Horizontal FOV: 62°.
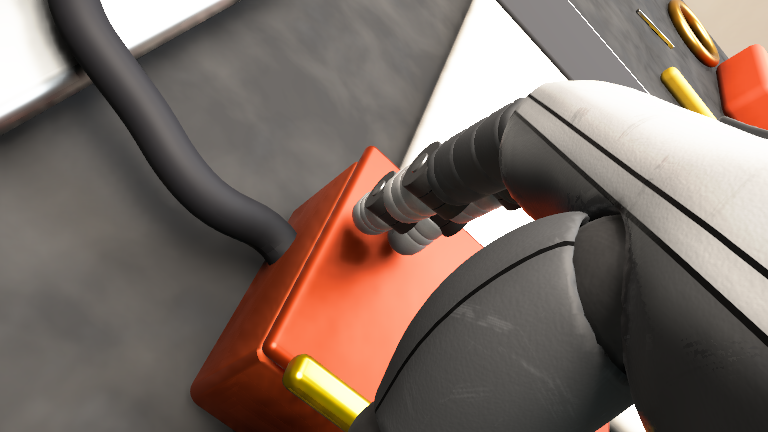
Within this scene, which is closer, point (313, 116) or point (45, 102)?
point (45, 102)

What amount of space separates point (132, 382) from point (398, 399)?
0.444 feet

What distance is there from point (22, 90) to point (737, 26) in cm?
241.1

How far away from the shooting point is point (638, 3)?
90.7 cm

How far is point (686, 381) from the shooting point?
0.065 m

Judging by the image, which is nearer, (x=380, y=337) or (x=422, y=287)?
(x=380, y=337)

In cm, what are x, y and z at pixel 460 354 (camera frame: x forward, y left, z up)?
(8.8, -1.0, -1.9)

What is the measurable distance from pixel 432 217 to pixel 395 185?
30mm

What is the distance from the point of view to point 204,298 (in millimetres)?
232

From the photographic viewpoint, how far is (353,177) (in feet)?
0.765

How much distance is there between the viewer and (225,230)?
226 millimetres

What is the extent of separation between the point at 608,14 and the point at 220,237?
2.202 ft

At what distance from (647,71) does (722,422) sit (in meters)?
0.792

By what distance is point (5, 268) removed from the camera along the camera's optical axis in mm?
192

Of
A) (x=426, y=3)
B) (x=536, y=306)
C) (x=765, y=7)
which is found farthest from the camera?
(x=765, y=7)

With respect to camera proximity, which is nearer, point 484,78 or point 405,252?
point 405,252

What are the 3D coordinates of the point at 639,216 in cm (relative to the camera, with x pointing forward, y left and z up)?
(7.9, -3.2, 0.0)

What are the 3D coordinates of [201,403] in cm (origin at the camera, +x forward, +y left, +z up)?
(20.8, 5.9, -6.1)

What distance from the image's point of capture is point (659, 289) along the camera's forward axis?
70 millimetres

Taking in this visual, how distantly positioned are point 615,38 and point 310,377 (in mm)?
694

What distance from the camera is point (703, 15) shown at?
84.79 inches

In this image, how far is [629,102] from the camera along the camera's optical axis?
10.6 cm

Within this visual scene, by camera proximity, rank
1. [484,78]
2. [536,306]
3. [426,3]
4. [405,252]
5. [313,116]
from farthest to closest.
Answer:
[426,3] → [484,78] → [313,116] → [405,252] → [536,306]
